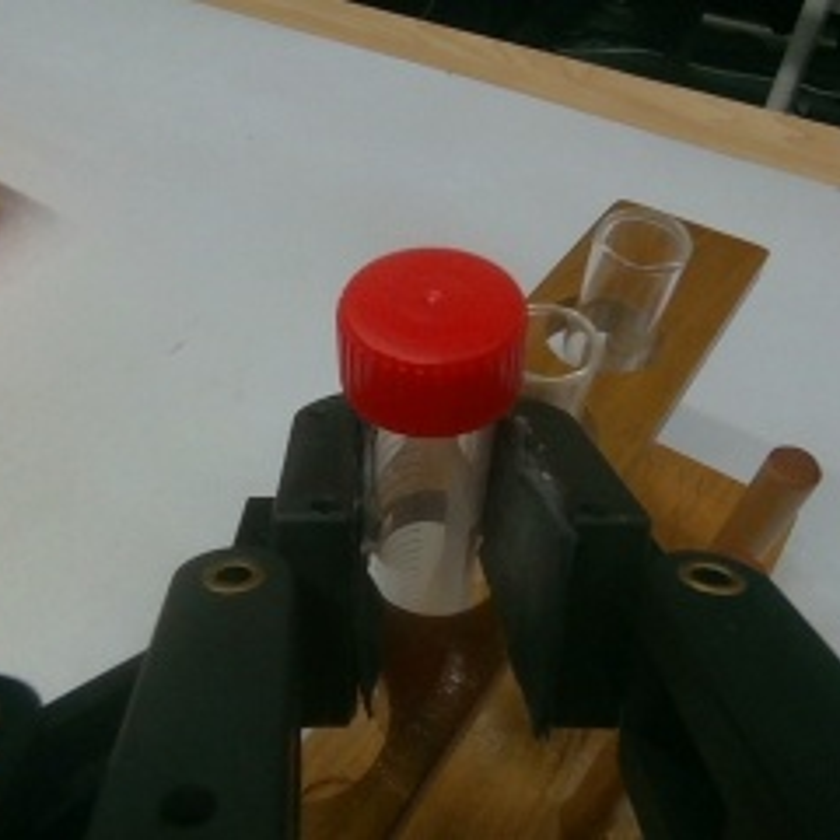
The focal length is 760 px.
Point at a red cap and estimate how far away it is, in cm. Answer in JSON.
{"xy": [432, 309], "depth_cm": 7.2}
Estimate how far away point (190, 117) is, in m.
0.39
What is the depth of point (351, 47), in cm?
43.8
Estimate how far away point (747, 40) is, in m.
1.85
